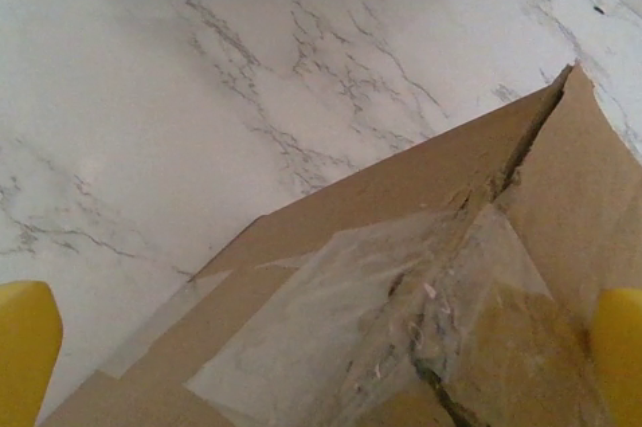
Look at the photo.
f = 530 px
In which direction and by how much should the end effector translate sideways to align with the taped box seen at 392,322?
0.4 in to the right
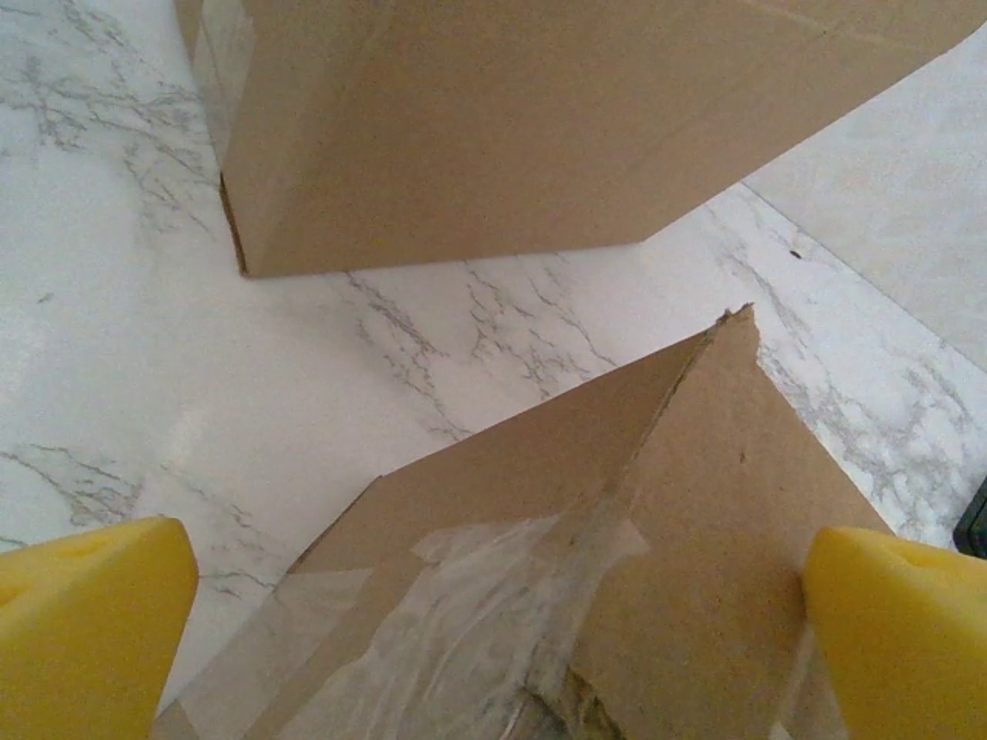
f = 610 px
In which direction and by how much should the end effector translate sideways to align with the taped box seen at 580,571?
0.4 in to the right
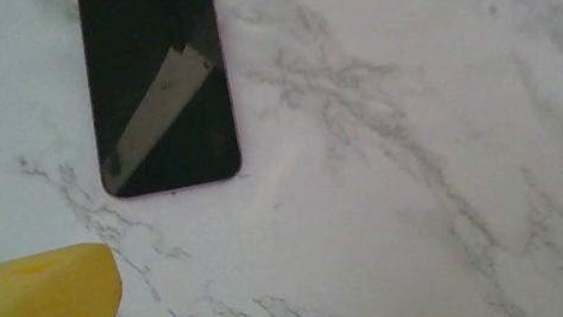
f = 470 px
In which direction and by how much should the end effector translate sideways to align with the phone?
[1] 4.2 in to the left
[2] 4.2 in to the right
1
